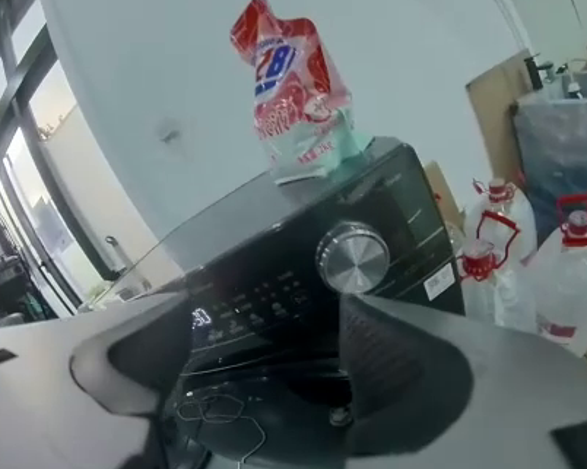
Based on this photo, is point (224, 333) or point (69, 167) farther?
point (69, 167)

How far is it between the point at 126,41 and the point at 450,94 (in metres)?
1.604

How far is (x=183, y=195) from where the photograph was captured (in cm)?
95.4

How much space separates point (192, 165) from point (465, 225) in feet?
4.123

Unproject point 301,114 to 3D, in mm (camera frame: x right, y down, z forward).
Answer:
(12, -131, 221)

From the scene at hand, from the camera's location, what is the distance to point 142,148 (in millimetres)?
841

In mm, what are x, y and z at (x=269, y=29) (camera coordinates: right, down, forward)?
(-25, -271, 216)

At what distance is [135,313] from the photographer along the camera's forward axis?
6.3cm

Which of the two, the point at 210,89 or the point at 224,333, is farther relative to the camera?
the point at 210,89

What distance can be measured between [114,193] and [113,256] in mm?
573

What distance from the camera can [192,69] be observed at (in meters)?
0.712

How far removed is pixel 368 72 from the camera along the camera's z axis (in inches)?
30.36

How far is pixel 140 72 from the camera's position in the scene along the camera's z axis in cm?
68.6

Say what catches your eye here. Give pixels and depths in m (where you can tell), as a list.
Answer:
- dial [351, 257]: 0.194 m
- control panel [259, 307]: 0.227 m
- white jugs [565, 262]

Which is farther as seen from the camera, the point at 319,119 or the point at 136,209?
the point at 136,209

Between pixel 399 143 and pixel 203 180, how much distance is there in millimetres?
914

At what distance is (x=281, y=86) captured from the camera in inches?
8.93

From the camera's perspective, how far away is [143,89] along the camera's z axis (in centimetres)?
72.4
